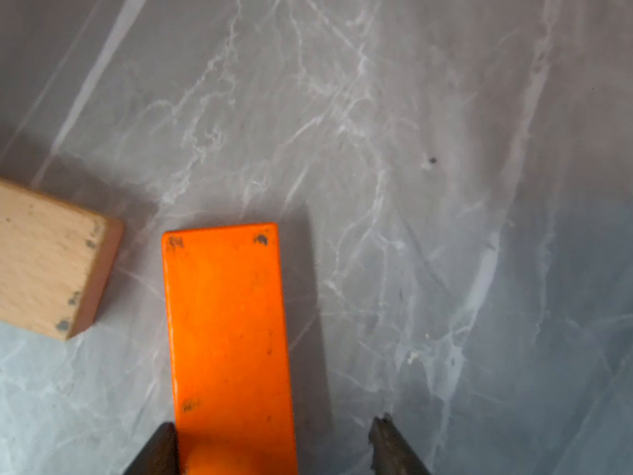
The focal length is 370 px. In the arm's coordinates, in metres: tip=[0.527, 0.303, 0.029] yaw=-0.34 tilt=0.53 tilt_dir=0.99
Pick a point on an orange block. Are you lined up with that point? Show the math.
Orange block: pixel (230, 339)
Where the gripper would land: (279, 442)
Error right in the image ≈ -0.013 m
Error up in the image ≈ 0.026 m
Image right, in the arm's axes = (cos(yaw), sin(yaw)) = (cos(-0.34), sin(-0.34)) = (0.943, -0.333)
Image up, in the arm's axes = (-sin(yaw), cos(yaw)) = (0.333, 0.943)
Move = error right * image right + error up * image up = -0.013 * (0.943, -0.333) + 0.026 * (0.333, 0.943) = (-0.004, 0.029) m
New position = tip + move = (0.527, 0.303) + (-0.004, 0.029) = (0.523, 0.332) m
Distance to move = sqrt((-0.004)^2 + 0.029^2) = 0.029 m
Lined up (within 0.02 m)? 0.029 >= 0.02, so no
